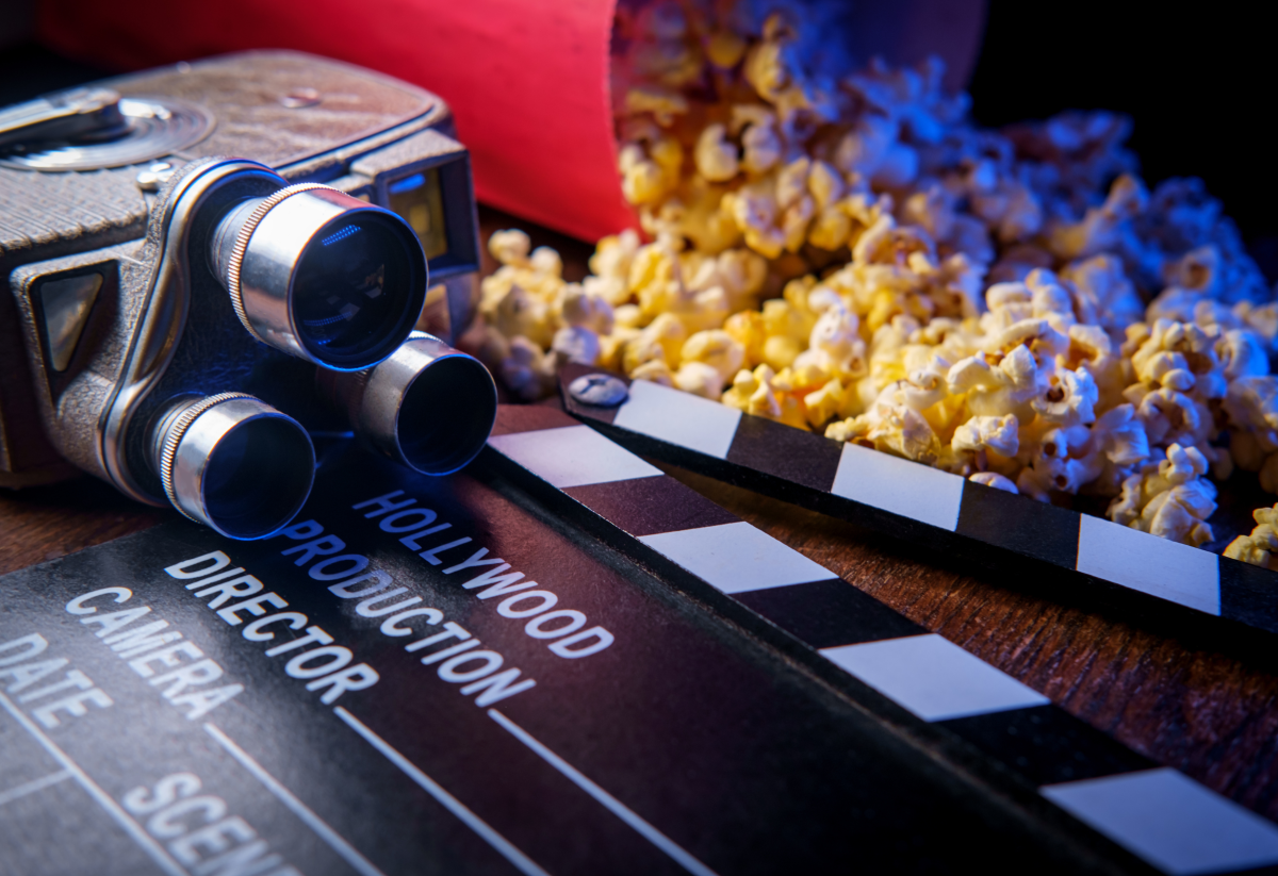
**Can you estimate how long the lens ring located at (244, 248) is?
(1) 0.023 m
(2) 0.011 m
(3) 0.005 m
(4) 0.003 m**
1

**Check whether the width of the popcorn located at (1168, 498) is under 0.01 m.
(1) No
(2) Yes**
1

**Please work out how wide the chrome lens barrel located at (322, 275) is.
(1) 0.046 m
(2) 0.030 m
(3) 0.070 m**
2

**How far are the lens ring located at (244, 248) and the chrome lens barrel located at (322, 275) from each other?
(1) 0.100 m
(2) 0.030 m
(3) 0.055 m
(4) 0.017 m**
4

